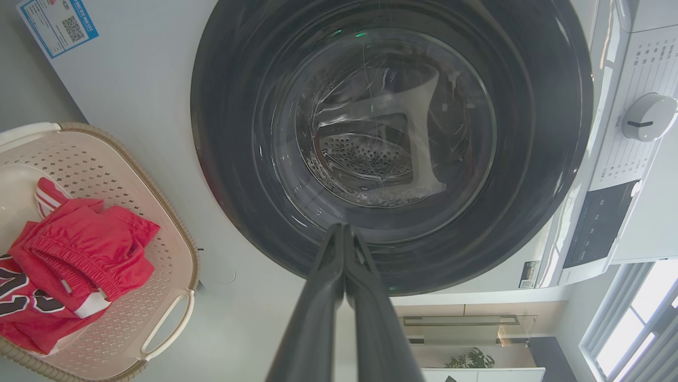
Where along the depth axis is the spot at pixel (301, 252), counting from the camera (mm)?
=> 369 millimetres from the camera.
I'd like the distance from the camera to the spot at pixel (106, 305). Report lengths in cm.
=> 29.8 centimetres from the camera.
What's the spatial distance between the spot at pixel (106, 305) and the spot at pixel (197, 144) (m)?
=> Roughly 0.227 metres in a straight line.
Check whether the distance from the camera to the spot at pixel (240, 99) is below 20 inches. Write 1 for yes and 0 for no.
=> 1
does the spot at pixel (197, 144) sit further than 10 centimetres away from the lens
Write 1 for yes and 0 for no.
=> 1
